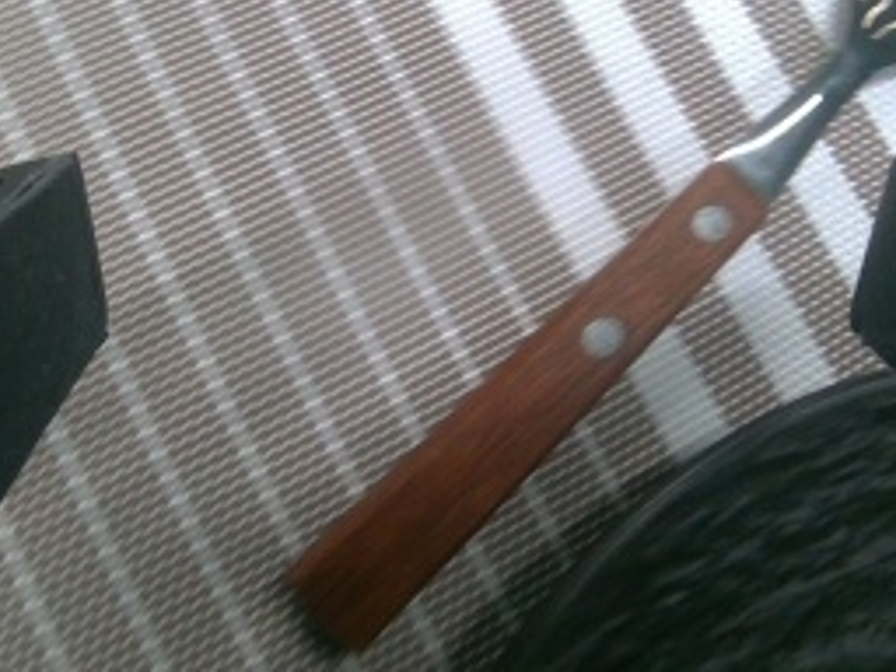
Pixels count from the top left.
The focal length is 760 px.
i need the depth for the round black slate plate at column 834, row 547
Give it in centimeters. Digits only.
11

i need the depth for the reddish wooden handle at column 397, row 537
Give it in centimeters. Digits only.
11

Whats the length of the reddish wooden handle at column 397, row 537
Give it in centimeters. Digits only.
10

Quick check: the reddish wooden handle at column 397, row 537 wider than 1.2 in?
no

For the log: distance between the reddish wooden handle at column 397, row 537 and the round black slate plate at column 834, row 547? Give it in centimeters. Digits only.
6

